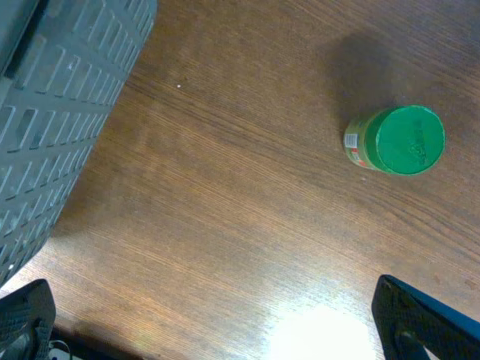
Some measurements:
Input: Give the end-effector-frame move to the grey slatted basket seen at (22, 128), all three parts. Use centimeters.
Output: Left 11.0 cm, up 1.8 cm and forward 10.6 cm.
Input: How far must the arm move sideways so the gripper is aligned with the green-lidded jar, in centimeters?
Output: Right 16.6 cm.
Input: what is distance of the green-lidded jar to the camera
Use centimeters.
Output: Approx. 30.4 cm.
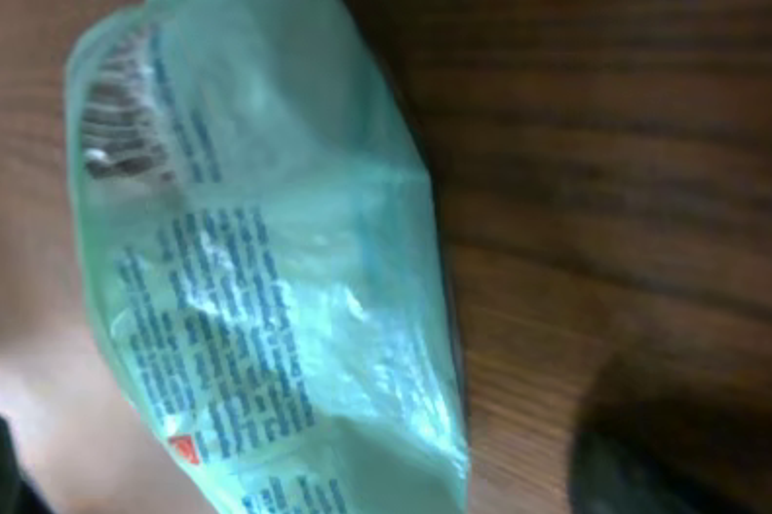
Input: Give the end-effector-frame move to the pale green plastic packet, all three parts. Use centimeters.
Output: Left 0.6 cm, up 3.8 cm and forward 1.5 cm.
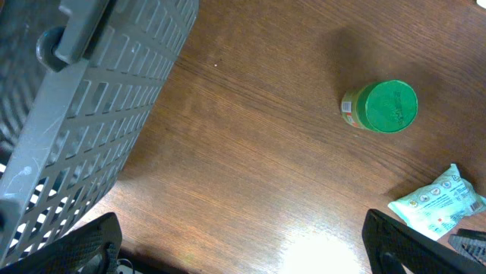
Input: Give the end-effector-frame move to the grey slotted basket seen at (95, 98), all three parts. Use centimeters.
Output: Left 11.1 cm, up 1.8 cm and forward 10.6 cm.
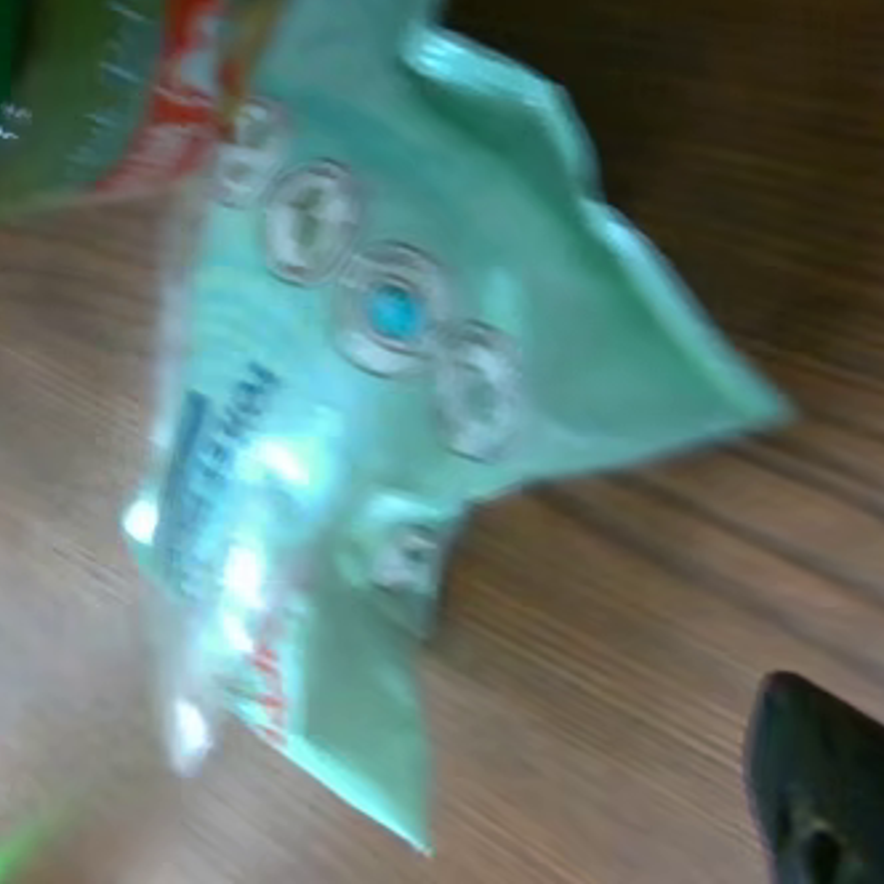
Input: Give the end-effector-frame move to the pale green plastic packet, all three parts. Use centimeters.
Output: Right 1.1 cm, up 3.8 cm and forward 1.4 cm.
